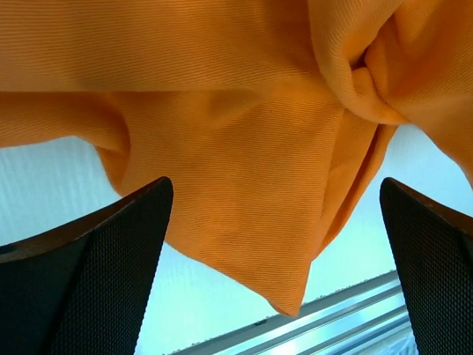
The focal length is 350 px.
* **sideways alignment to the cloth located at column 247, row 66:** 1.4 cm left
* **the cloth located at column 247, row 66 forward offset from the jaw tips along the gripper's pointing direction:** 6.2 cm
